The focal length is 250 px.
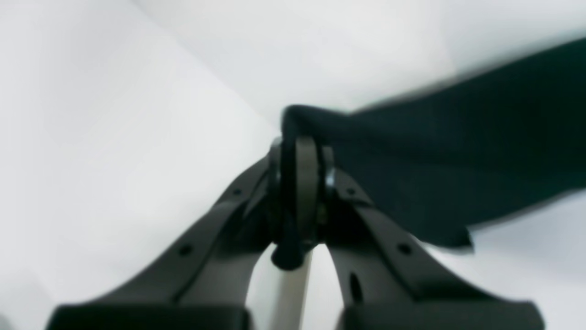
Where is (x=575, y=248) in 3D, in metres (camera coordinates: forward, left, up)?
(0.327, -0.374, -0.108)

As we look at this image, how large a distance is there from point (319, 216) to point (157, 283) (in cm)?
5.9

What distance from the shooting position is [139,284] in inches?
2.12

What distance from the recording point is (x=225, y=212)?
0.08 m

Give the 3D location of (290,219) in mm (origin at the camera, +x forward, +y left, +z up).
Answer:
(99, 3, -21)

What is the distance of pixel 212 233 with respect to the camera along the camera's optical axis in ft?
0.22

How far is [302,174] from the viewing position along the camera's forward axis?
9.3 centimetres

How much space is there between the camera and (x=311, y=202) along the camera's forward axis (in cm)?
9.4

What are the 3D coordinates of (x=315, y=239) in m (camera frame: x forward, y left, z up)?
(0.101, -0.007, -0.029)

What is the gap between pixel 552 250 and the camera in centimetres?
34.2

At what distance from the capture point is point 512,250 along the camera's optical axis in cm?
37.3

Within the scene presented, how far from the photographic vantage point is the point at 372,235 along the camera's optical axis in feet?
0.22

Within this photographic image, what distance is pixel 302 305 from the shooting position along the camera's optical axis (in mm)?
574
